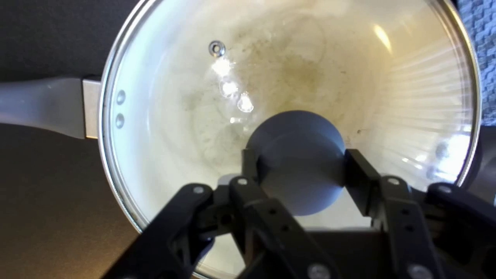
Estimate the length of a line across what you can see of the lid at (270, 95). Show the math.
True size ≈ 25.6 cm
Edge pixels: (100, 120), (476, 67)
Size in pixels = √((476 - 100)² + (120 - 67)²) = 380 px
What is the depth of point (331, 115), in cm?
26.7
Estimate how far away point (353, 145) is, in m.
0.275
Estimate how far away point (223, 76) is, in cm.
25.3
